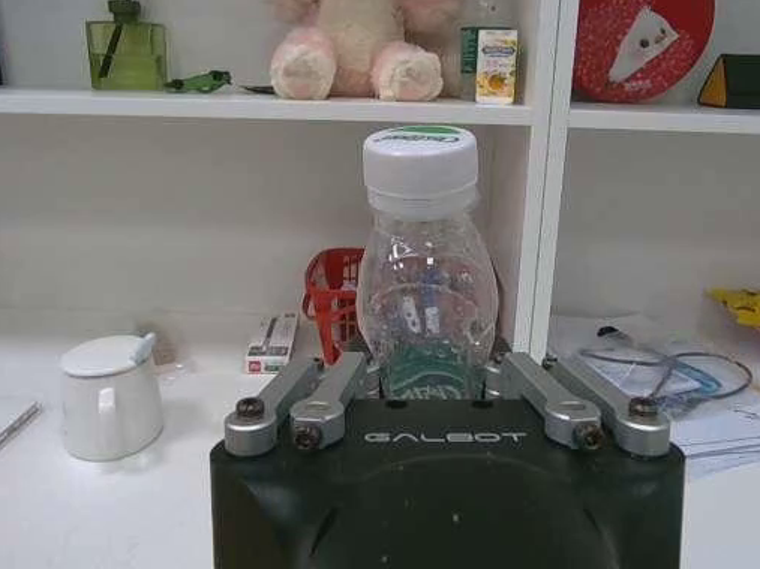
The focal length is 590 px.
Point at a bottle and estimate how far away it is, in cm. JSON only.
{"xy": [487, 11], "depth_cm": 66.7}
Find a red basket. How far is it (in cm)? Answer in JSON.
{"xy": [329, 300], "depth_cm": 71.8}
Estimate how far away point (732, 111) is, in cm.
67.8
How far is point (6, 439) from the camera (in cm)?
59.6
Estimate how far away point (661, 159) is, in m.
0.857
